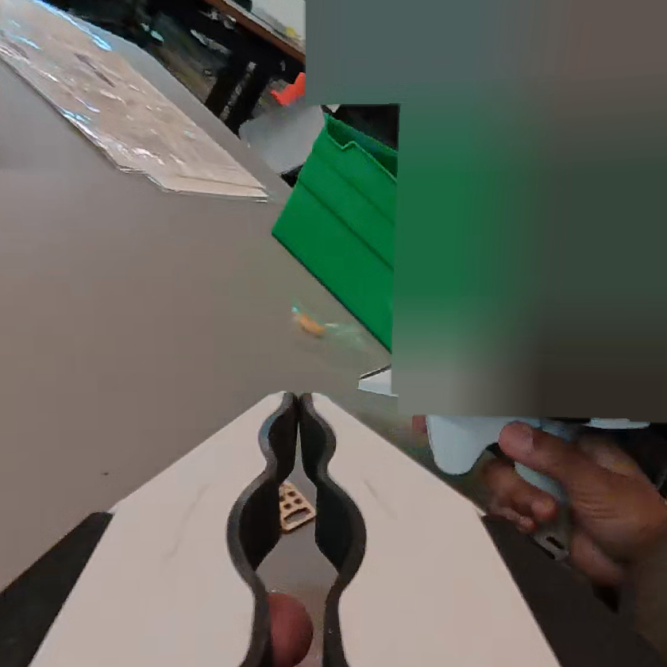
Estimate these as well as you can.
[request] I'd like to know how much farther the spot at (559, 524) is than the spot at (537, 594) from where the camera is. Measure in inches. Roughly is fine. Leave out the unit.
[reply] 11
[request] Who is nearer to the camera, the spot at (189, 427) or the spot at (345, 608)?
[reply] spot at (345, 608)
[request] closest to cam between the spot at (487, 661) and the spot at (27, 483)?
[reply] spot at (487, 661)
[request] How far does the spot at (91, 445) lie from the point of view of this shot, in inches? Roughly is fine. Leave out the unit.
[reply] 9
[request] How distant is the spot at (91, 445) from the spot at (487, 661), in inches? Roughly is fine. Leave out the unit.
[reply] 8
